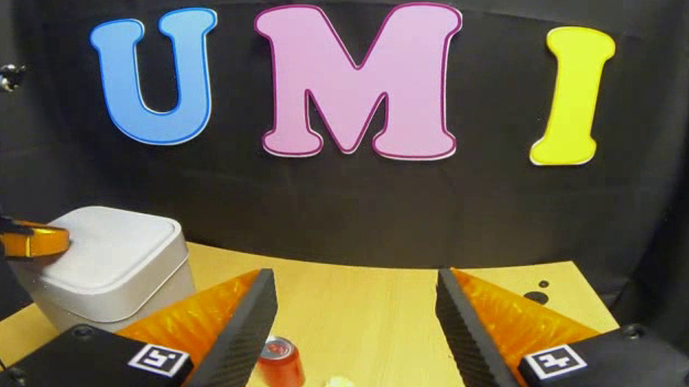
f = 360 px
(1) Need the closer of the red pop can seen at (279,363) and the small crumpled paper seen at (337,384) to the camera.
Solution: The red pop can.
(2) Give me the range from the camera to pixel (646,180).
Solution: 640 millimeters.
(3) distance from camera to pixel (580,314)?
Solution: 611 millimeters.
